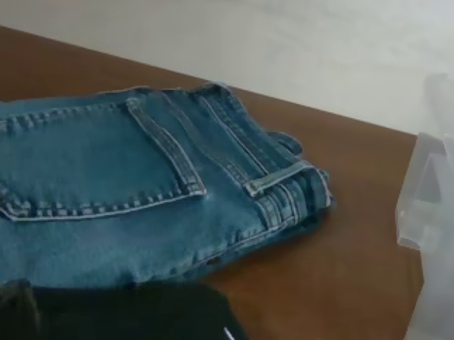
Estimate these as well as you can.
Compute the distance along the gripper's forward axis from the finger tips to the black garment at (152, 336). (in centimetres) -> 10.3 centimeters
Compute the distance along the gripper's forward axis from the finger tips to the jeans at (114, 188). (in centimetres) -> 19.4 centimeters
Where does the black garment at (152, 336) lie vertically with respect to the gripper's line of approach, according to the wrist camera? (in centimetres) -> 13.1 centimeters down
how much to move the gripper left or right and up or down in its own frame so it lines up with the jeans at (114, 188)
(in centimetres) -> 10.2 centimeters left and 9.4 centimeters down
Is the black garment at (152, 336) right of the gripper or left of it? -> left
